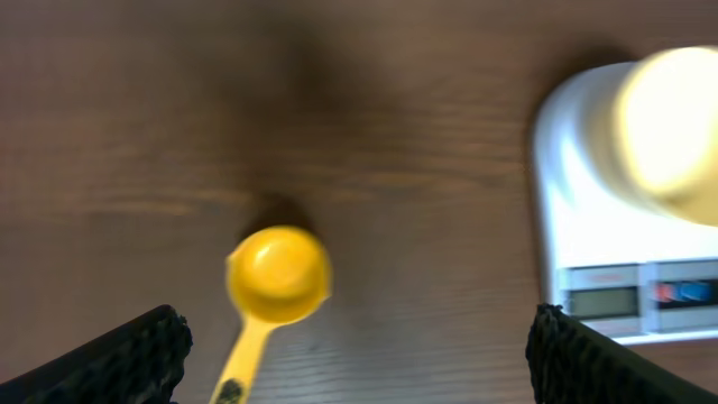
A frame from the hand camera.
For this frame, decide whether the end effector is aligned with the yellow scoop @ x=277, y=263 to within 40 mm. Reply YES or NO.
NO
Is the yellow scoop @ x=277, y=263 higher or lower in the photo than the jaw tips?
higher
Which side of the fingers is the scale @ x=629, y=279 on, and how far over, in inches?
right by 8 in
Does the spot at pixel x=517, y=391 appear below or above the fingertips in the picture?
below
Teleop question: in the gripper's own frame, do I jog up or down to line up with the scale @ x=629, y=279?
down
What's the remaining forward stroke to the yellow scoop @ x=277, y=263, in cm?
approx. 15 cm
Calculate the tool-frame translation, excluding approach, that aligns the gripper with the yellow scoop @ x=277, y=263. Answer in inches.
left by 2 in; down by 3 in
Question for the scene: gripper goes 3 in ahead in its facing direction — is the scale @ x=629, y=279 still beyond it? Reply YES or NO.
YES
